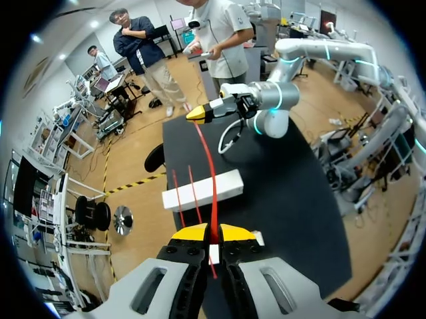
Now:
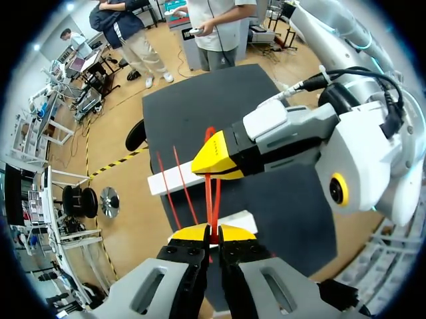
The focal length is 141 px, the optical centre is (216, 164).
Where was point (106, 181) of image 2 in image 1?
[121, 199]
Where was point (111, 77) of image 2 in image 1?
[133, 102]
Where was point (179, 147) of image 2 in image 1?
[194, 167]
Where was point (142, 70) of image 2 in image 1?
[163, 99]
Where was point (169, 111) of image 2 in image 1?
[186, 136]
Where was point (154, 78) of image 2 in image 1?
[174, 107]
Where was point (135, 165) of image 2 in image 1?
[152, 189]
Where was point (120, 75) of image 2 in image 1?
[142, 101]
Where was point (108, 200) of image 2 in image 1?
[122, 218]
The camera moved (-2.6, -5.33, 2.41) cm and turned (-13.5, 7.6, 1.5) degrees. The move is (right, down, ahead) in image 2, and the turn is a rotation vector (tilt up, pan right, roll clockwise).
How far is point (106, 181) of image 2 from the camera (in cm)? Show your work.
Match in image 1: (121, 199)
Lens distortion: too large to triangulate
Estimated depth ≈ 135.7 cm
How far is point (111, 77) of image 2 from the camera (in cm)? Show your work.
Match in image 1: (133, 102)
Lens distortion: too large to triangulate
Estimated depth ≈ 170.7 cm
